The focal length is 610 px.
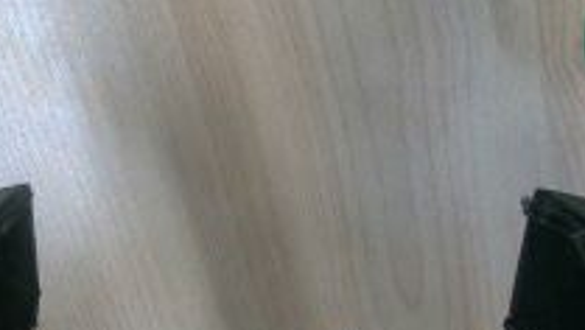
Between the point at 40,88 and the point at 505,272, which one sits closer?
the point at 40,88

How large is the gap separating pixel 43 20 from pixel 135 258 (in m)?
0.07

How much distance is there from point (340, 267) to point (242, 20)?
0.238 feet

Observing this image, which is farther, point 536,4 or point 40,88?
point 536,4

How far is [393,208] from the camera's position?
17.3 cm

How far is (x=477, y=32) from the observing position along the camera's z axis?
168 mm

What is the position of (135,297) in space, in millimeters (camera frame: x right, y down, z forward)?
(-43, 37, 163)

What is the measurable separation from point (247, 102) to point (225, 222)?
0.03 meters

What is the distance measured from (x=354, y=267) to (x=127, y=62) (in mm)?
84

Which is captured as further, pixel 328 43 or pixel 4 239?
pixel 328 43

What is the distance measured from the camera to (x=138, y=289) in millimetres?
163

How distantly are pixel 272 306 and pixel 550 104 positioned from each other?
0.09 metres

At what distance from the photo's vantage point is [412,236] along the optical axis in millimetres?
176

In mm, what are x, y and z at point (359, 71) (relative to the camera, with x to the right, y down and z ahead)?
(17, -24, 164)

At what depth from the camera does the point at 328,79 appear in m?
0.16

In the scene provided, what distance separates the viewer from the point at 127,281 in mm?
162

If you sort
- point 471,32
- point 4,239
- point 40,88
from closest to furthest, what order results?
point 4,239, point 40,88, point 471,32

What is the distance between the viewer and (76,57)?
0.486 feet

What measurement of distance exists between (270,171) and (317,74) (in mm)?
28

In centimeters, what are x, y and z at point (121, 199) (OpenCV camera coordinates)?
(-4.5, 0.9, 15.7)

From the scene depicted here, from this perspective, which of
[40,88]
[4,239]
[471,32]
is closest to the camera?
[4,239]

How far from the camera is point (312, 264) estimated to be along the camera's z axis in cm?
17.2

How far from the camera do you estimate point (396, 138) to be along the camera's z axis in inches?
6.67
